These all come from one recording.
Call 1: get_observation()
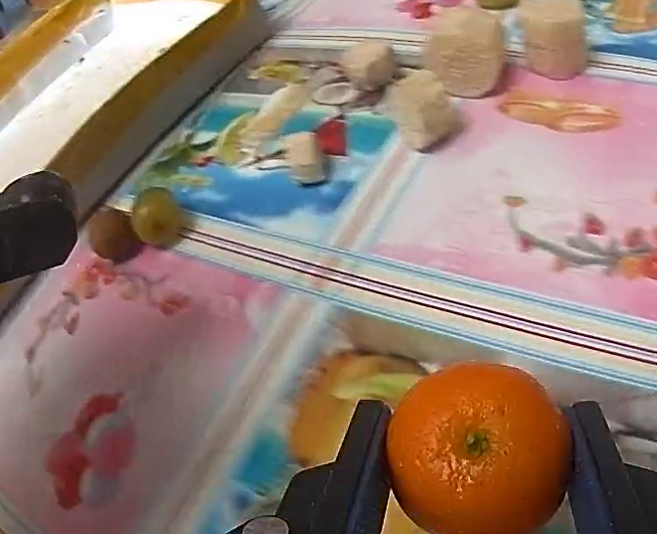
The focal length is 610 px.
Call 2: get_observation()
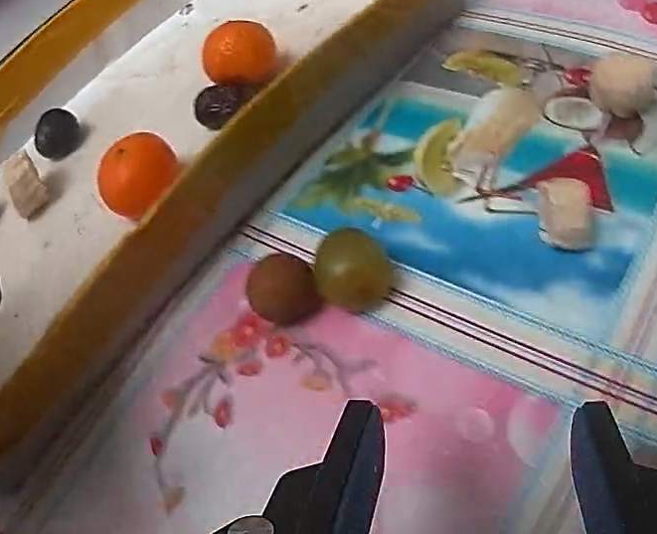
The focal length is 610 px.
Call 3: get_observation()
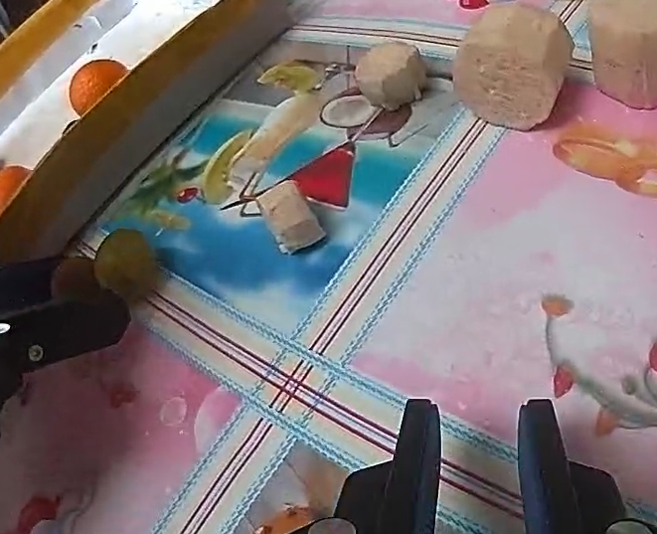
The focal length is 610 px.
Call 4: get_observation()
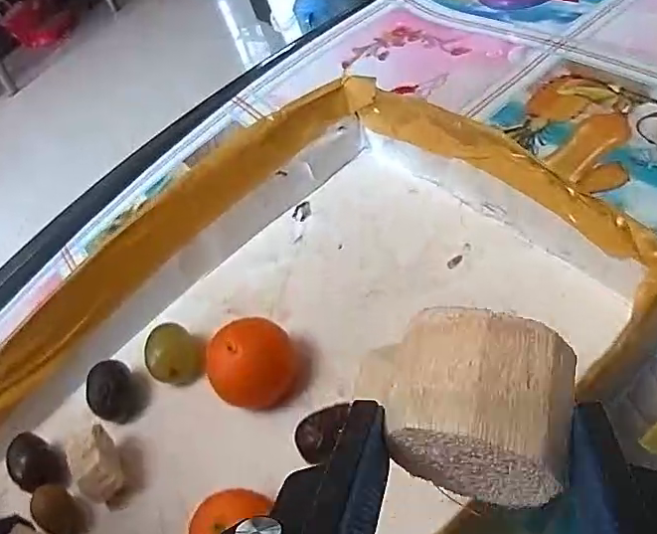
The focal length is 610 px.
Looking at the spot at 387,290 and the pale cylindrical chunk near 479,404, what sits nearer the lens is the pale cylindrical chunk near 479,404.
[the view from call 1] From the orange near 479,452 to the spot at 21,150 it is 38 cm.
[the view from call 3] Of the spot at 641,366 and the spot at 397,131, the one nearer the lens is the spot at 641,366.
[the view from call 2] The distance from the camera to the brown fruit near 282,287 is 19 cm.
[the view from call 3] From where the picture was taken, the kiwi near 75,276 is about 20 cm away.
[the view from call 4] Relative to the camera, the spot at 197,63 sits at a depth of 243 cm.
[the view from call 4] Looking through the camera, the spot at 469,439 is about 10 cm away.
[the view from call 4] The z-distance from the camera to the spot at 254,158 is 28 cm.
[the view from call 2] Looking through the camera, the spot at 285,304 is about 19 cm away.
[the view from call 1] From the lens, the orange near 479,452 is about 10 cm away.
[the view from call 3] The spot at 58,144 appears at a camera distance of 23 cm.
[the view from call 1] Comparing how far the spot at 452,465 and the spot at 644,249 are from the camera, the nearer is the spot at 452,465.
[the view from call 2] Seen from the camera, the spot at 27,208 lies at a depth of 27 cm.
